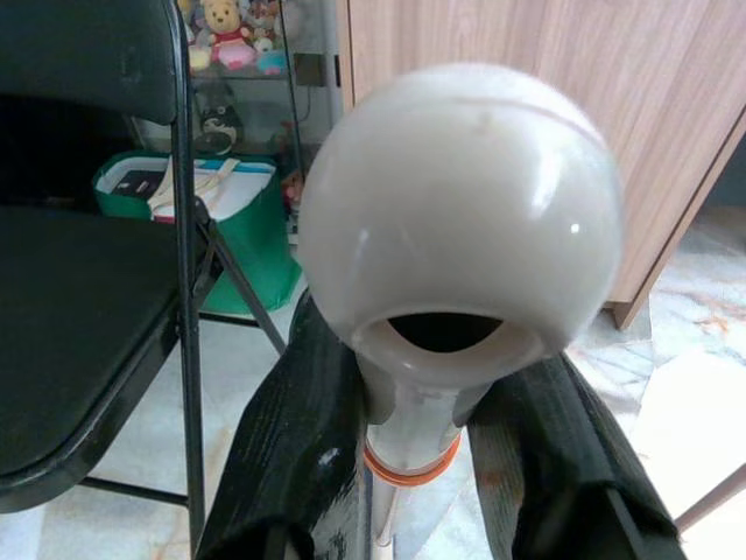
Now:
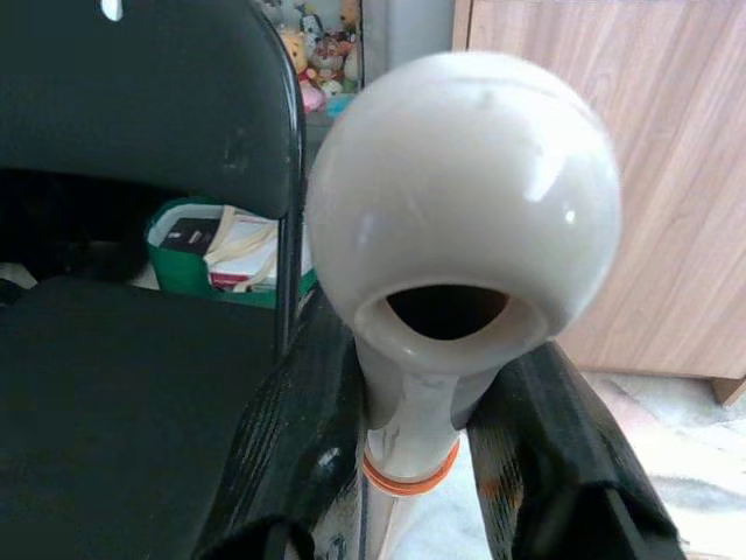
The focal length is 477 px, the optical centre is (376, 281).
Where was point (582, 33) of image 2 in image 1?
out of view
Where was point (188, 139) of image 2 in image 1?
[91, 57]
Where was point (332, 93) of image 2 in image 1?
[264, 50]
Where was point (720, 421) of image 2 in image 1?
[618, 342]
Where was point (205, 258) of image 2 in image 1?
[149, 202]
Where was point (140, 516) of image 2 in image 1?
[61, 368]
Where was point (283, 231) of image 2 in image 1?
[174, 134]
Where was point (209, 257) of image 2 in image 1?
[152, 201]
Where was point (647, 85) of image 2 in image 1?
[502, 23]
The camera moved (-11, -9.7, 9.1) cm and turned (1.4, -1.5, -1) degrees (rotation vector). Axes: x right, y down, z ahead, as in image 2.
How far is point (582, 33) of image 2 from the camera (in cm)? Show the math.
Match in image 1: out of view, so can't triangulate
Estimated depth ≈ 47.1 cm
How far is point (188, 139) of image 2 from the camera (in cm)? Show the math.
Match in image 1: (91, 57)
Lens distortion: small
Without the rotation = (91, 57) rotated by (-1.4, 1.5, 1) degrees = (114, 70)
Shift in x = 114 − 188 = -74 px
Pixels from centre = 114 − 376 = -262 px
Depth = (focal length × move right − pixels from centre × move ahead) / shift = (477 × (-11) − (-262) × 9.1) / (-74) = (-5247 − (-2384.2)) / (-74) = -2862.8 / (-74) = 38.7 cm
